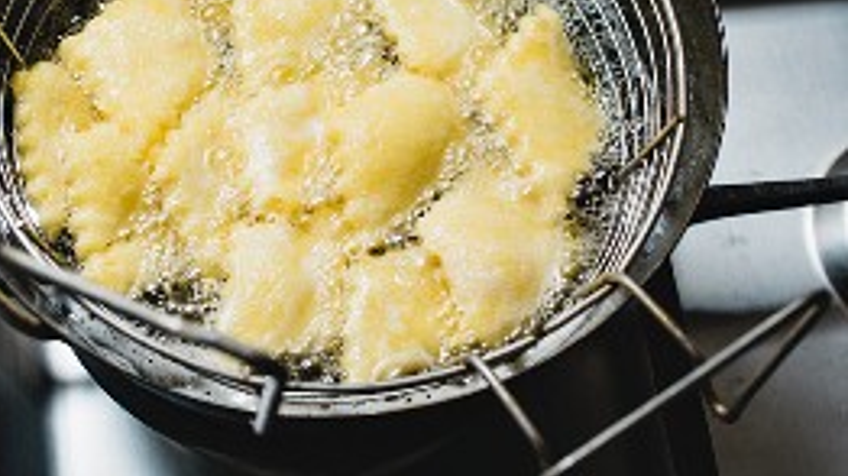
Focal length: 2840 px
* **estimated depth of the fried dough piece at pixel (542, 105) (inches):** 36.9
* **the spot at (318, 92) camera distance (inches):** 37.3
* **camera depth of the spot at (551, 150) (inches):** 36.7
* **line length the spot at (169, 34) to the fried dough piece at pixel (542, 105) (inches):** 5.0
* **the spot at (814, 254) distance to camera (inches):** 41.9
* **camera depth of the spot at (169, 34) (inches):** 37.4
* **distance between the spot at (318, 92) and the spot at (551, 150) (inches):** 3.2
